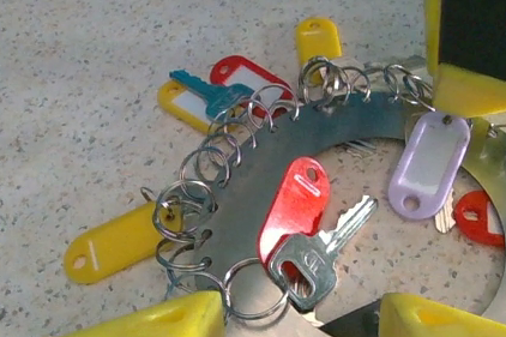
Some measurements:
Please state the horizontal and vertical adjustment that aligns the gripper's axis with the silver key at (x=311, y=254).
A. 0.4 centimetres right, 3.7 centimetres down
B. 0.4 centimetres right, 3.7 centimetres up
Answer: A. 0.4 centimetres right, 3.7 centimetres down
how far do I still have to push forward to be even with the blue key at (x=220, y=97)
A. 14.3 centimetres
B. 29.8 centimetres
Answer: A. 14.3 centimetres
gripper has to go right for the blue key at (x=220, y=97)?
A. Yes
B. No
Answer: B. No
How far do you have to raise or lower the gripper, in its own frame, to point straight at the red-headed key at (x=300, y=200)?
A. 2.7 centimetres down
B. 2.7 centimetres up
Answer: A. 2.7 centimetres down
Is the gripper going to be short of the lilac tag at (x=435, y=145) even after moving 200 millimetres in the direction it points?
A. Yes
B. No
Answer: B. No
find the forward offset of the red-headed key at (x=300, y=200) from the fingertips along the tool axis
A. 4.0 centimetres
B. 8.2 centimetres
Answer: B. 8.2 centimetres
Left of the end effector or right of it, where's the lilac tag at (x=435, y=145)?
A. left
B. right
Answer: B. right
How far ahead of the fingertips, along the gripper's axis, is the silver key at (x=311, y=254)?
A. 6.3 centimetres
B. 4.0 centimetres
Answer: A. 6.3 centimetres
